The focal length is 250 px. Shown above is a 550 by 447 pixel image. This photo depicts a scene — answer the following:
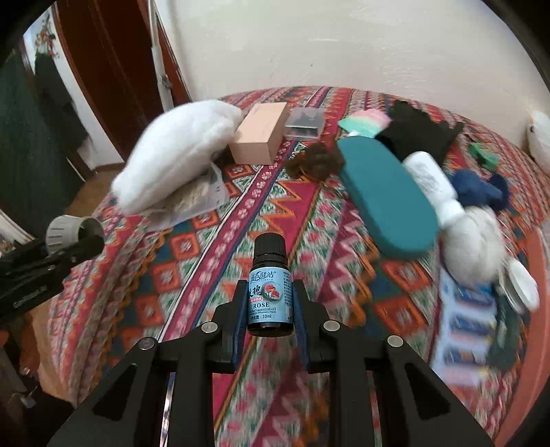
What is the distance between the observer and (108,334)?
0.585ft

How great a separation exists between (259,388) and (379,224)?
0.164m

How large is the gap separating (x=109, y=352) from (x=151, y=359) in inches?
8.14

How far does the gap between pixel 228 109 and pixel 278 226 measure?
185 millimetres

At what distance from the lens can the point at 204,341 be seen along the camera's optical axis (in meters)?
0.060

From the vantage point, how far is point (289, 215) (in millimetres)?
221

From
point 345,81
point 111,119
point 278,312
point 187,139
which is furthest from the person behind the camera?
point 111,119

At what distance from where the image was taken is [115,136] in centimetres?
114.0

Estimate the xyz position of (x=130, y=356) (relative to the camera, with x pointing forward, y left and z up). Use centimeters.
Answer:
(4.8, 4.2, -3.6)

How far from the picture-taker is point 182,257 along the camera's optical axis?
21.8cm

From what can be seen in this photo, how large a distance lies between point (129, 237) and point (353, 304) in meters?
0.286

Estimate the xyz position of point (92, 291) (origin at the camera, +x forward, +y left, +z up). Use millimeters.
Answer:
(218, 242, -76)

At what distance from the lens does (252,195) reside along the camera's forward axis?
247 mm

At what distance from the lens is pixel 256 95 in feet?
1.543

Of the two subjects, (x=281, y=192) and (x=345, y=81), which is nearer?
(x=281, y=192)

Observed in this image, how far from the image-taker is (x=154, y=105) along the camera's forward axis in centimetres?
110.0

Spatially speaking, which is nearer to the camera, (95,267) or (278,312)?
(278,312)

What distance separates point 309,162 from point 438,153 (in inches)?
7.02

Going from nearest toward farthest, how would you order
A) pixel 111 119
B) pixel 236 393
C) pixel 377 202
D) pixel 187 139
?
pixel 236 393
pixel 377 202
pixel 187 139
pixel 111 119

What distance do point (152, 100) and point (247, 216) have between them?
1.415m

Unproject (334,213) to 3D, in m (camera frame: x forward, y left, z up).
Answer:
(0.211, -0.067, 0.023)

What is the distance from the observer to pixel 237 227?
0.224 meters

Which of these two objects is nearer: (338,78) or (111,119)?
(338,78)
